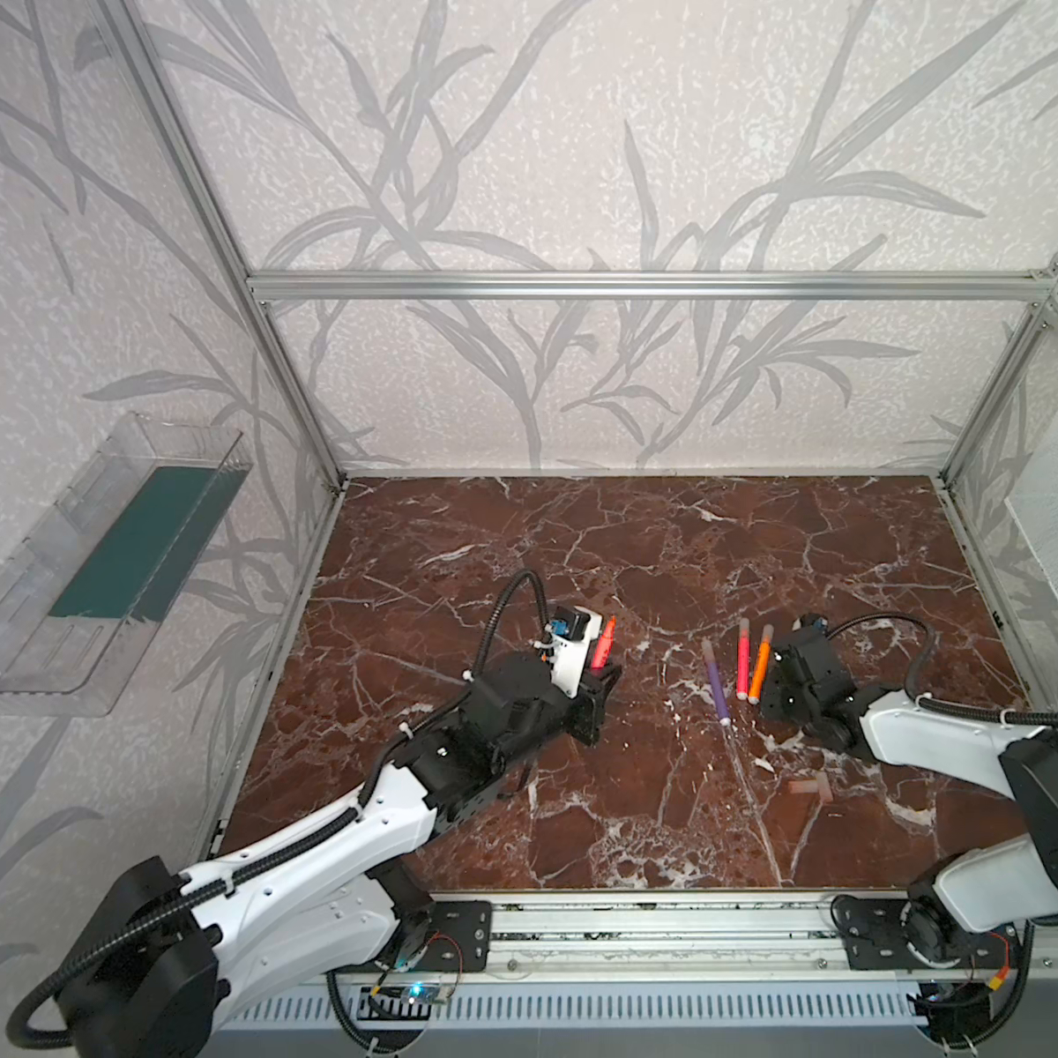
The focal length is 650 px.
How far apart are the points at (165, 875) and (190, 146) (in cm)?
84.0
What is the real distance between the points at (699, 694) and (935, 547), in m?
0.52
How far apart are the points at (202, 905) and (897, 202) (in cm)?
107.6
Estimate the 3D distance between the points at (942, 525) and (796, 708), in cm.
57.1
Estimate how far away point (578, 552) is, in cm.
112.6
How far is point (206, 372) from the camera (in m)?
0.91
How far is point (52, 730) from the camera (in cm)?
66.2
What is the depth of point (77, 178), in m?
0.69
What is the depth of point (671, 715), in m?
0.94
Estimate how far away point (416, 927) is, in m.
0.65
